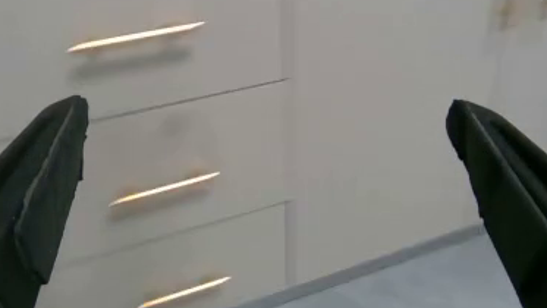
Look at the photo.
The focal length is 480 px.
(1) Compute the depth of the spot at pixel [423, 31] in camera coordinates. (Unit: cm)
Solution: 76.6 cm
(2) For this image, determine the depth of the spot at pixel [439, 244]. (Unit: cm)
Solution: 111.3 cm
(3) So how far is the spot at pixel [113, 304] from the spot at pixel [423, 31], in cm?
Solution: 67.7 cm
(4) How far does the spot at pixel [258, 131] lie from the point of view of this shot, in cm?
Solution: 73.1 cm
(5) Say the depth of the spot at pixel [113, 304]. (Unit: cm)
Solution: 80.5 cm
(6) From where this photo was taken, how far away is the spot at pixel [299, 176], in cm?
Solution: 82.3 cm
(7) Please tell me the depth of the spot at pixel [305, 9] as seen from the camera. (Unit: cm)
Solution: 65.7 cm
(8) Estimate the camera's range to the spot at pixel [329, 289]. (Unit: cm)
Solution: 101.5 cm
